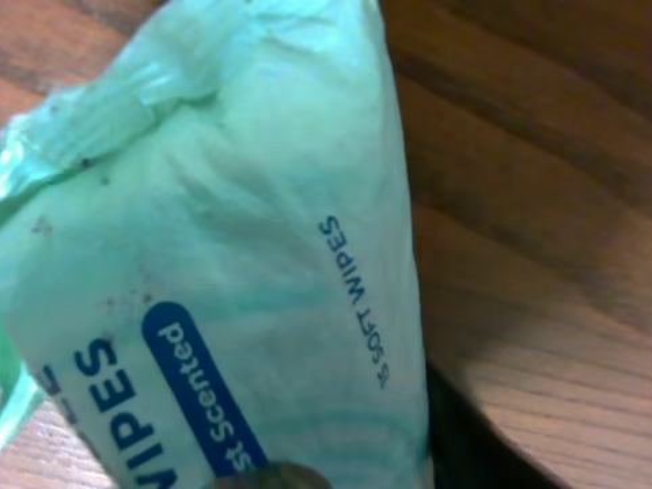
Of point 545,53 and point 482,370, the one in front from the camera's view is point 545,53.
Of point 250,246 and point 613,352, the one in front from the camera's view is point 250,246.
Of point 542,152 and point 607,382, the one in front from the camera's view is point 542,152.
The camera depth at point 504,295 is 3 inches.
From point 250,246 to point 545,53 it is 2 inches.
A string stretched from point 504,295 to point 542,152 would measure 1 inch.
